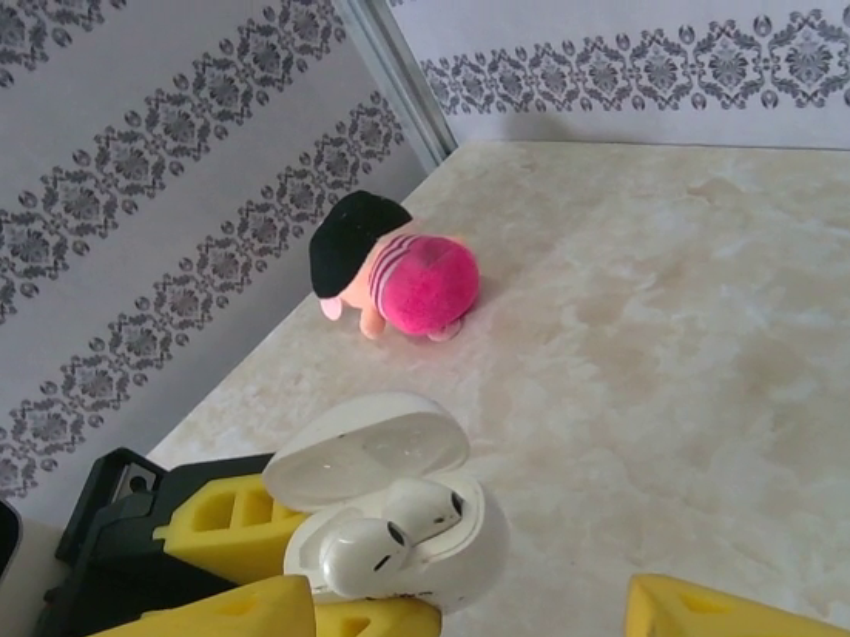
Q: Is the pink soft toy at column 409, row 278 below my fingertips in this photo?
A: no
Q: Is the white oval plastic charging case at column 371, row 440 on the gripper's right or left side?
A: left
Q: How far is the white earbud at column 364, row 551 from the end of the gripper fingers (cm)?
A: roughly 3.9 centimeters
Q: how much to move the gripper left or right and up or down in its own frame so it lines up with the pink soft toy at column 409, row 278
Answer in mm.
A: left 51 millimeters, then down 77 millimeters
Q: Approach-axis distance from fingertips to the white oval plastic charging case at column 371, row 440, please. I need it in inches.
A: roughly 2.0 inches
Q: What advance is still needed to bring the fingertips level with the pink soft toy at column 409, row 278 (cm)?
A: roughly 40.9 centimeters
